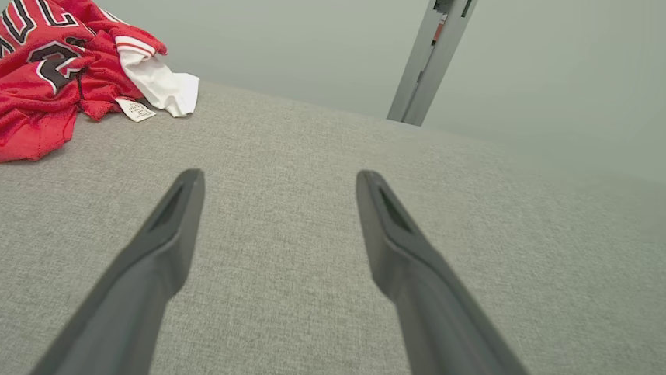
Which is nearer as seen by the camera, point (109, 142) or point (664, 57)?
point (109, 142)

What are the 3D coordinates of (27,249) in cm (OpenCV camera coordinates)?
(-18.0, 3.8, 19.8)

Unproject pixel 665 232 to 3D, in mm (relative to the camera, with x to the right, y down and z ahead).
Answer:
(322, 43, 414)

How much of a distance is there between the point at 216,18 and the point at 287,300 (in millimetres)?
606

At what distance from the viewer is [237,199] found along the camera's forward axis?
277 mm

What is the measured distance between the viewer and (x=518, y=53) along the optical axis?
739mm

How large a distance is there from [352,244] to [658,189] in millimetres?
460

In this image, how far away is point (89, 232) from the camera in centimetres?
21.8

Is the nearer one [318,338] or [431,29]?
[318,338]

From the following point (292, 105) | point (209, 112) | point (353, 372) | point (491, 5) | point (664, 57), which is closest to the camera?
point (353, 372)

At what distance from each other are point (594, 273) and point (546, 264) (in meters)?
0.039

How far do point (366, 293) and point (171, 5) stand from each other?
644 mm

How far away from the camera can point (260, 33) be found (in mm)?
680

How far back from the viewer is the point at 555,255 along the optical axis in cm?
32.7

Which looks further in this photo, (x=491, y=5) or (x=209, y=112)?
(x=491, y=5)

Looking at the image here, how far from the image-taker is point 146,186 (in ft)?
0.859

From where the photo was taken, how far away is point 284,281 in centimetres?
23.4

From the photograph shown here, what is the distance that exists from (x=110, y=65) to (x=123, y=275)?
0.342 meters

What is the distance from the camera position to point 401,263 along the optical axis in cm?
8.2

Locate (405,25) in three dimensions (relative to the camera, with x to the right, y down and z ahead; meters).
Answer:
(0.131, -0.295, 0.693)

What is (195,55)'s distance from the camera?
0.693 m

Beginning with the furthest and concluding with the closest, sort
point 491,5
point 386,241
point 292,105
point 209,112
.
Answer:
point 491,5
point 292,105
point 209,112
point 386,241

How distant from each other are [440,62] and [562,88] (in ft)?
0.795
